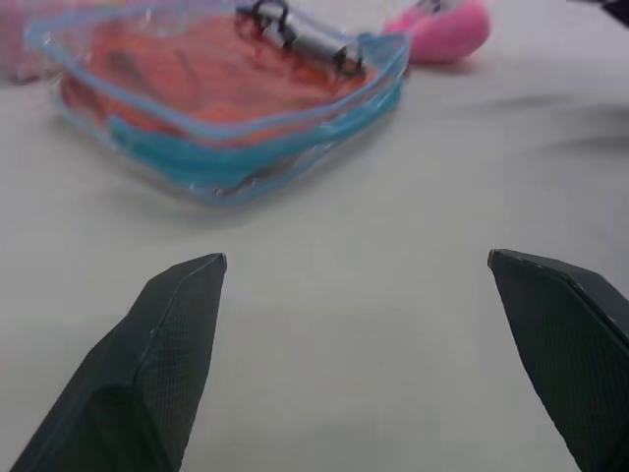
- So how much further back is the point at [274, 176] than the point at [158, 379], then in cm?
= 15.4
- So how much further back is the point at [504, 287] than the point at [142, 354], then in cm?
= 3.5
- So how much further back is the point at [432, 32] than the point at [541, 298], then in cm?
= 26.7
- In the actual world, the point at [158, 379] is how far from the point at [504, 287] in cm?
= 7.9
